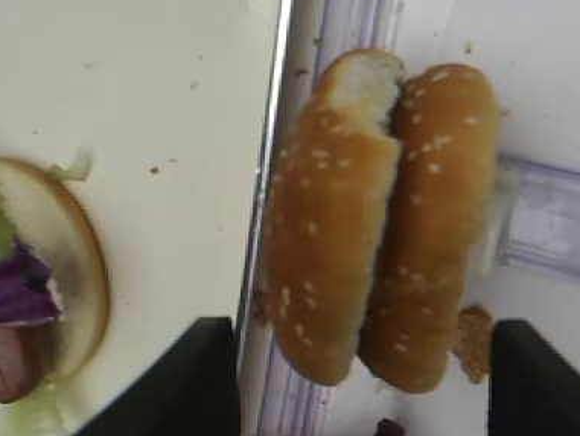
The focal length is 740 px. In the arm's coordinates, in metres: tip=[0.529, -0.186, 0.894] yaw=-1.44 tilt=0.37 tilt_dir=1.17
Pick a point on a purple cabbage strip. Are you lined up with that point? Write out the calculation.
Purple cabbage strip: pixel (3, 293)
Spot straight below the gripper: (427, 286)
Error right in the image ≈ -0.141 m
Error up in the image ≈ -0.029 m
Image right, in the arm's axes = (cos(yaw), sin(yaw)) = (cos(-1.44), sin(-1.44)) = (0.130, -0.991)
Image up, in the arm's axes = (-sin(yaw), cos(yaw)) = (0.991, 0.130)
Move = error right × image right + error up × image up = -0.141 × (0.130, -0.991) + (-0.029) × (0.991, 0.130) = (-0.047, 0.136) m
New position = tip + move = (0.529, -0.186) + (-0.047, 0.136) = (0.482, -0.050) m
Distance to move = √((-0.047)² + 0.136²) = 0.144 m
Lined up (within 0.02 m)? 0.144 ≥ 0.02, so no
